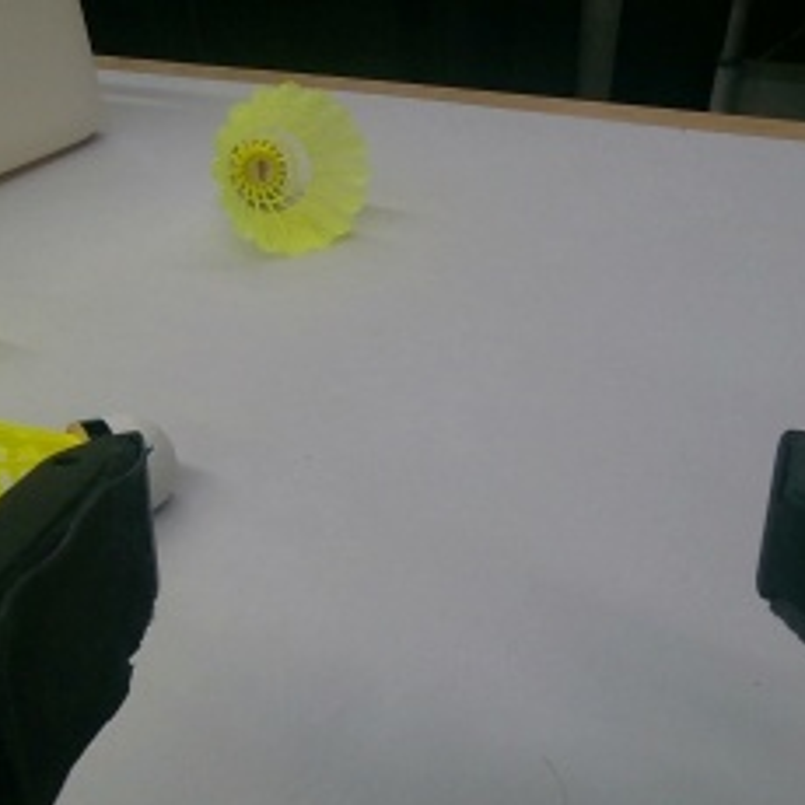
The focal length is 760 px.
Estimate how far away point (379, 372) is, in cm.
24.4
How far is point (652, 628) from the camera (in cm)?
16.4
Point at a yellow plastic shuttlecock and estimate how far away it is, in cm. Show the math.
Location: (292, 176)
Edges: (290, 85), (290, 253)
Apparent size = 253 - 85 = 168 px
True size ~ 6.5 cm
Distance = focal length * true size / apparent size = 760 * 6.5 / 168 = 29.4 cm
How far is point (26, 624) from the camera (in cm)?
6.4
